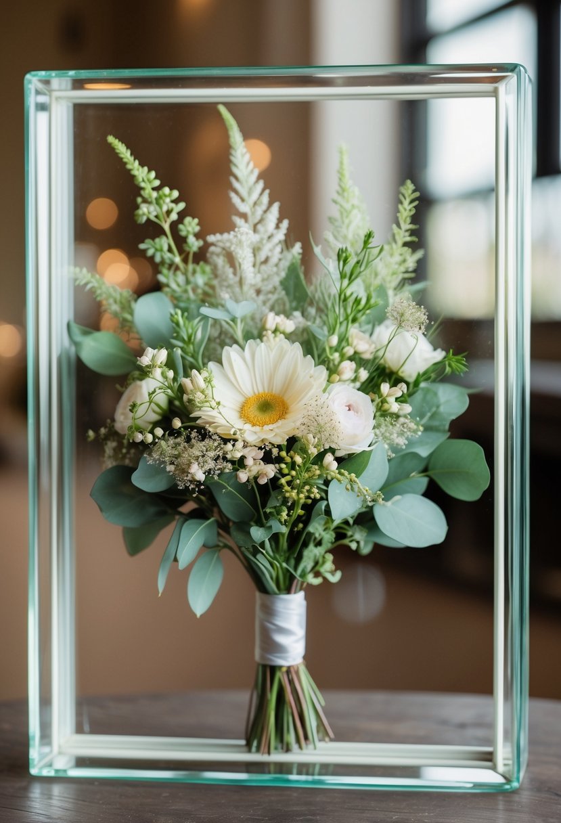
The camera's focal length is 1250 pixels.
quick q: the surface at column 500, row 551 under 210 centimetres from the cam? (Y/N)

Y.

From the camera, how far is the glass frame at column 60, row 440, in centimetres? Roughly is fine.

87 centimetres.

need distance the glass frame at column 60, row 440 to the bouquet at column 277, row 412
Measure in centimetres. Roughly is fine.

18 centimetres.

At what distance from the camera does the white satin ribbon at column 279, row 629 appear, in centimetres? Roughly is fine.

84 centimetres.

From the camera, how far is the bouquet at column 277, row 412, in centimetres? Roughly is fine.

78 centimetres.

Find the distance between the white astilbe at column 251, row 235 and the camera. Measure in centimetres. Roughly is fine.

83 centimetres.

